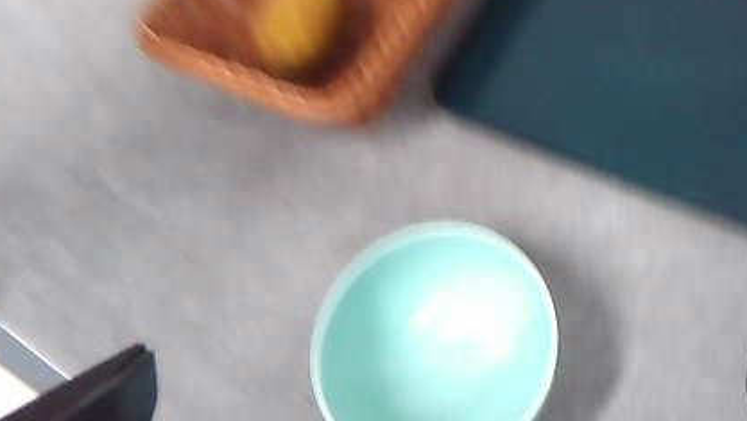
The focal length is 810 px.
How far off are the gripper fingertips from the golden fruit?
Answer: About 41.7 cm
What lateral offset separates the bowl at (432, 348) from the gripper's fingertips?
Answer: 1.0 cm to the left
If the hand keeps moving straight where it points, how far until the fingertips are level with the bowl?
Answer: About 26.1 cm
